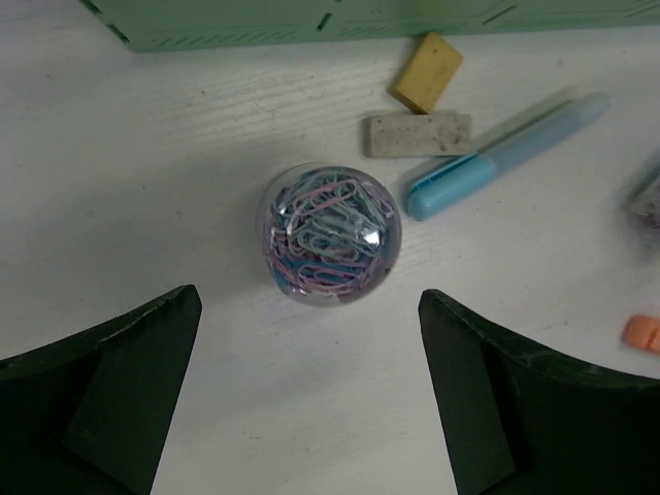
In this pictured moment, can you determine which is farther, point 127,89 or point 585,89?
point 585,89

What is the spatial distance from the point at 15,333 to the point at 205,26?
0.560ft

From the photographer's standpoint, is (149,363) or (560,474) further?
(149,363)

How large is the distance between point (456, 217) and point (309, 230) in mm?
107

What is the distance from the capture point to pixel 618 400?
0.161ft

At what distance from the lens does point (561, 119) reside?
8.24 inches

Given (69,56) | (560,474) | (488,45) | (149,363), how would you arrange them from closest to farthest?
1. (560,474)
2. (149,363)
3. (69,56)
4. (488,45)

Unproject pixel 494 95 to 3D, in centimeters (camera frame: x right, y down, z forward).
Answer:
(9.3, -8.4, 21.7)

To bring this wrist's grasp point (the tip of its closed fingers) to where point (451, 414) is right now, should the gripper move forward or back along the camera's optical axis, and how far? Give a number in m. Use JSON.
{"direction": "back", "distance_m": 0.036}

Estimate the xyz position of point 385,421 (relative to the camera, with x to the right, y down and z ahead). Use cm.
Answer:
(3.9, 10.6, 25.2)

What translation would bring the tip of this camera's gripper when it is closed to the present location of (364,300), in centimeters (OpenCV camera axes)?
(2.9, 1.1, 8.1)

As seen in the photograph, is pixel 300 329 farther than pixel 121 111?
Yes

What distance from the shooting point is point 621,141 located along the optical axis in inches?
9.42

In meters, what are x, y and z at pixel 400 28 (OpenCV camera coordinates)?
(0.036, -0.103, 0.185)

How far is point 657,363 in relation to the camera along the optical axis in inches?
11.28

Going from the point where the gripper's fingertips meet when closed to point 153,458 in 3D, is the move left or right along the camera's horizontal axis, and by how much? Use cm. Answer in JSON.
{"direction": "left", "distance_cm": 4.2}

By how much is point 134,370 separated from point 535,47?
0.243m

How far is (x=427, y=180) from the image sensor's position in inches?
8.26

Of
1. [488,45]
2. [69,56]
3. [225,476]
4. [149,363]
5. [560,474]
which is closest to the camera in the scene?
[560,474]

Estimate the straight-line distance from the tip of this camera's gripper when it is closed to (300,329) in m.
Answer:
0.082

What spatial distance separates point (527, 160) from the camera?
21.4 centimetres

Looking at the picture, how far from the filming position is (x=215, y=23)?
153mm

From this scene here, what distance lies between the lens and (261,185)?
20.4 centimetres

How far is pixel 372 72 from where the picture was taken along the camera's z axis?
202 millimetres

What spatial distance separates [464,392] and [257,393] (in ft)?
0.505

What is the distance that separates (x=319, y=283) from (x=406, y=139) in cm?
8.8

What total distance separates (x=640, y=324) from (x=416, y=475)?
0.588ft
